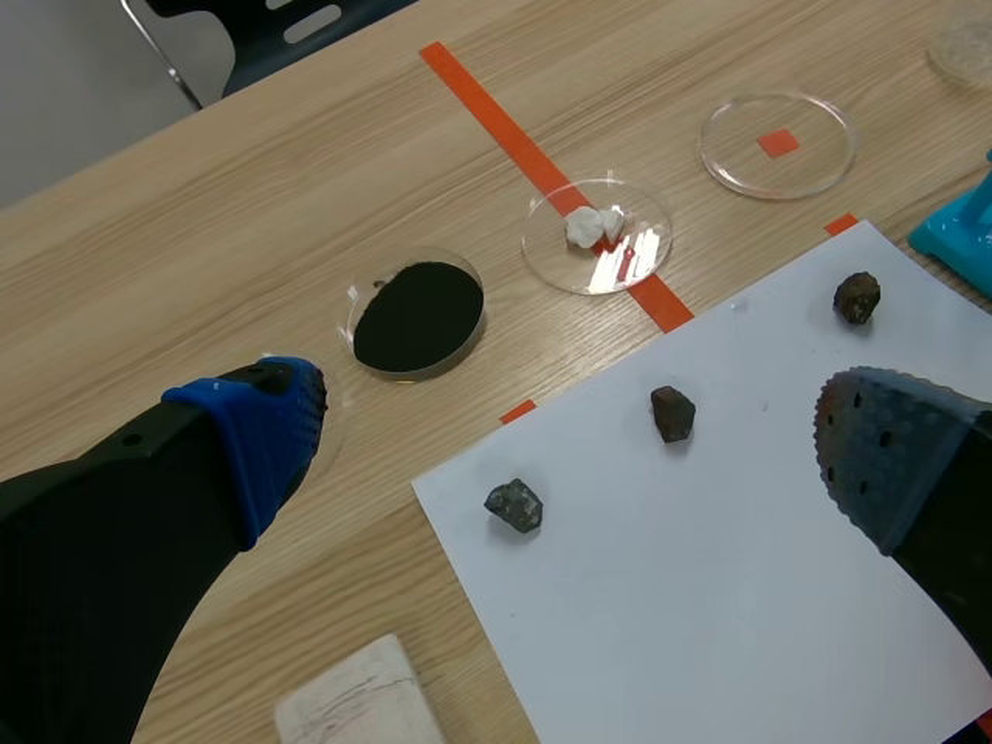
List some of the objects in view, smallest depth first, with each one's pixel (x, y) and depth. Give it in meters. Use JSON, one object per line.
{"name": "blue plastic object", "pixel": [268, 414], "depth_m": 0.097}
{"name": "white paper sheet", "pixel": [657, 551], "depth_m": 0.281}
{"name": "dark rock", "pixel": [513, 502], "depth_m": 0.283}
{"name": "dark rock", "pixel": [673, 413], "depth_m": 0.294}
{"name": "dark rock", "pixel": [857, 296], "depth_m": 0.306}
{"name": "petri dish with black powder", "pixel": [416, 320], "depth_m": 0.359}
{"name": "clear petri dish", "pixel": [644, 245], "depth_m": 0.362}
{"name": "clear plastic container", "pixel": [361, 293], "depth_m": 0.379}
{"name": "clear petri dish", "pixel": [783, 144], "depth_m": 0.380}

